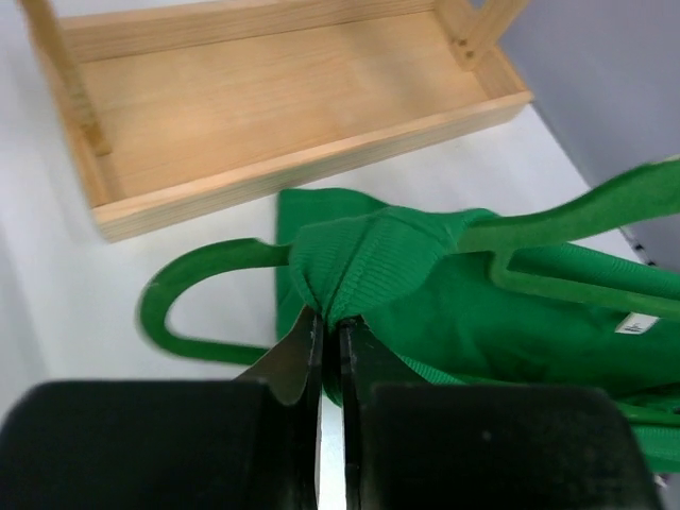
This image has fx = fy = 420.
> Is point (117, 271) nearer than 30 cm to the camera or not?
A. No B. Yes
A.
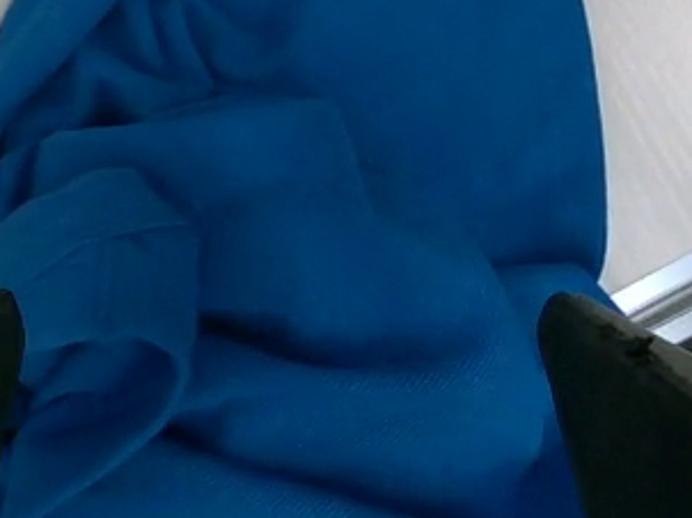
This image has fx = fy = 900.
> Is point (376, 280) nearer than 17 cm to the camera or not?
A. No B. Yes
A.
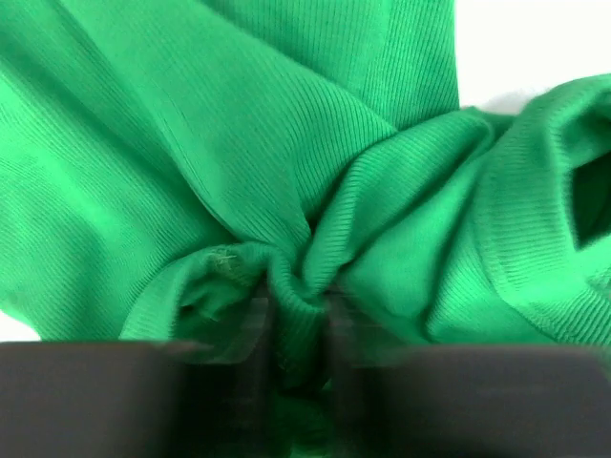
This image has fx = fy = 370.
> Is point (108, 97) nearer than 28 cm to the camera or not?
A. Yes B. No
A.
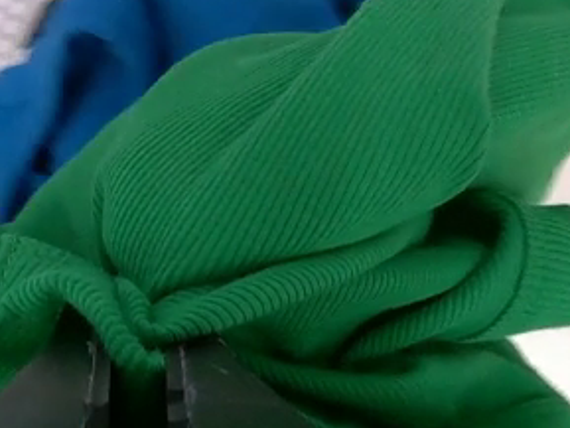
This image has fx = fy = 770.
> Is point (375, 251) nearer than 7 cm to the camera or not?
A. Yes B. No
B.
